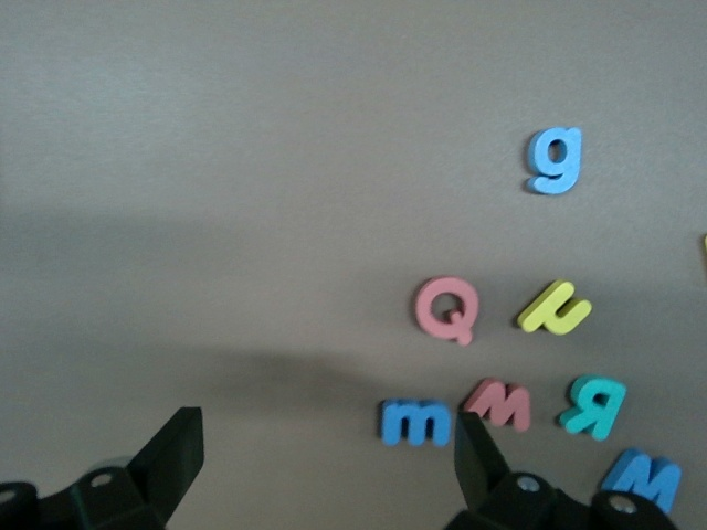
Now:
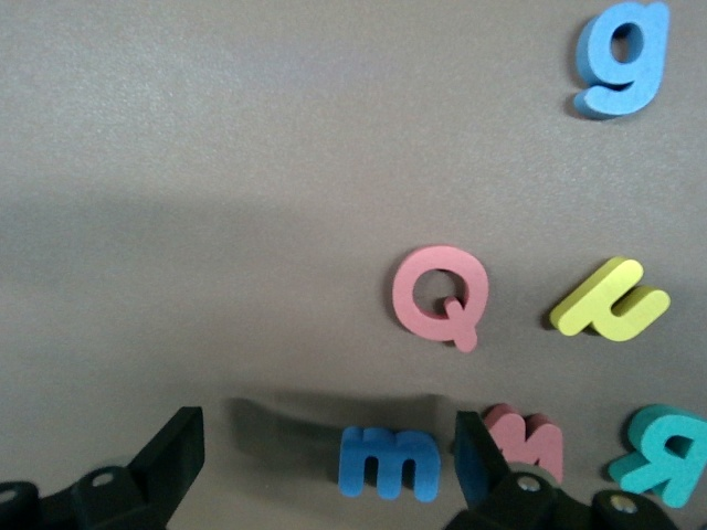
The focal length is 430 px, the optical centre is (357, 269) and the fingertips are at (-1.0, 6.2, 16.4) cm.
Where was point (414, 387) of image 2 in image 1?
[432, 368]
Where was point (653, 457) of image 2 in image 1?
[586, 408]
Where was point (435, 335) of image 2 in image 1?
[445, 334]
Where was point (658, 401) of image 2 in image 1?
[588, 371]
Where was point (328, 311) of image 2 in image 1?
[373, 321]
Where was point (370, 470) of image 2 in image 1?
[404, 427]
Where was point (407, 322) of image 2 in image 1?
[426, 327]
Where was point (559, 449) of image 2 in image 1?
[527, 406]
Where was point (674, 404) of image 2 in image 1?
[597, 373]
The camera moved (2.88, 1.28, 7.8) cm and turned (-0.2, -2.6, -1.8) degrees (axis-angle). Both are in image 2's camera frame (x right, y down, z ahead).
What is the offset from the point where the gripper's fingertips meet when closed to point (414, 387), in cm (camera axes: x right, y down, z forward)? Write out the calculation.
Match in image 1: (432, 368)
Lens distortion: small
Corrected for the turn = (432, 368) rotated by (0.2, 2.6, 1.8) degrees = (449, 370)
Disparity in x = 449 - 414 = 35 px
Pixels from centre = 449 - 357 = 92 px
Depth = (focal length * move right - pixels from centre * move ahead) / disparity = (430 * 2.88 - 92 * 7.8) / 35 = (1238.4 - 717.6) / 35 = 520.8 / 35 = 14.9 cm
Right of the camera = (x - centre x) * depth / focal length = (414 - 357) * 14.9 / 430 = 2.0 cm
Down from the camera = (y - centre y) * depth / focal length = (387 - 269) * 14.9 / 430 = 4.1 cm
Offset = (right, down, depth) - fingertips = (2.0, 4.1, 14.9) - (-1.0, 6.2, 16.4) = (3.0, -2.1, -1.5) cm
Would the fingertips close on that exact spot? no
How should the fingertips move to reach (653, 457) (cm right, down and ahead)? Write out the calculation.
Match in image 1: (586, 408)
Lens distortion: small
Corrected for the turn = (586, 408) rotated by (0.2, 2.6, 1.8) degrees = (607, 417)
Disparity in x = 607 - 653 = -46 px
Pixels from centre = 607 - 357 = 250 px
Depth = (focal length * move right - pixels from centre * move ahead) / disparity = (430 * 2.88 - 250 * 7.8) / (-46) = (1238.4 - 1950) / (-46) = -711.6 / (-46) = 15.5 cm
Right of the camera ~ 10.9 cm
Down from the camera ~ 6.8 cm
Offset = (right, down, depth) - fingertips = (10.9, 6.8, 15.5) - (-1.0, 6.2, 16.4) = (11.9, 0.6, -0.9) cm
Would the fingertips close on that exact spot? no
